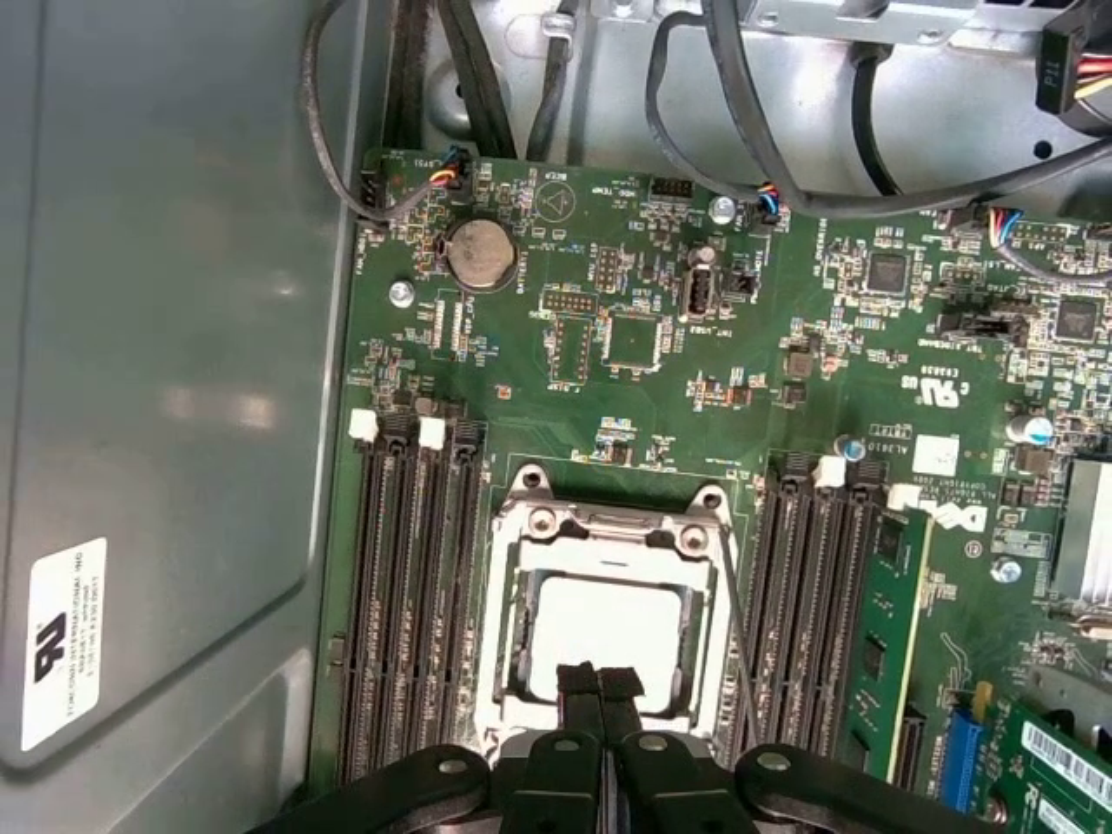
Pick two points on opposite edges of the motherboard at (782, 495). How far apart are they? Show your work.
True size ≈ 22.9 cm
Opposite edges: (335, 471), (1100, 513)
Apparent size = √((1100 − 335)² + (513 − 471)²) = 766 px
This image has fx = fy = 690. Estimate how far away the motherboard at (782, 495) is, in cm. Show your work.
Distance from the camera = focal length × true size ÷ apparent size = 690 × 22.9 ÷ 766 = 20.6 cm
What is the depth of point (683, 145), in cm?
22.0
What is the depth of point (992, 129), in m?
0.22
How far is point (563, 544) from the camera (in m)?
0.21
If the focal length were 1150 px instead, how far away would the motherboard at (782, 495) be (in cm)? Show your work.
Distance from the camera = focal length × true size ÷ apparent size = 1150 × 22.9 ÷ 766 = 34.4 cm
